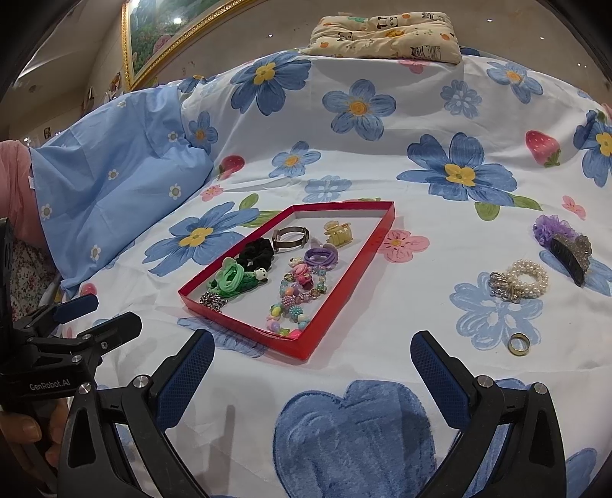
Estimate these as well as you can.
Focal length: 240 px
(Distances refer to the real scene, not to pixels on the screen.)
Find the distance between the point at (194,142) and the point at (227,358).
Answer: Approximately 86.1 centimetres.
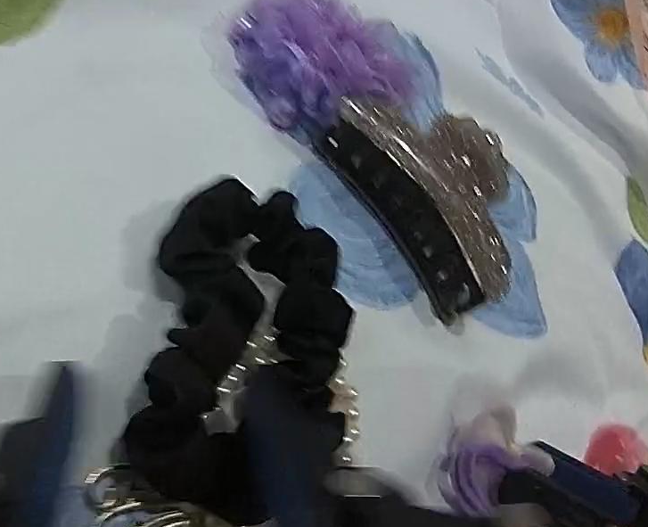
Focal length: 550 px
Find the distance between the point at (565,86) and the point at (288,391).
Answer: Approximately 44.0 centimetres.
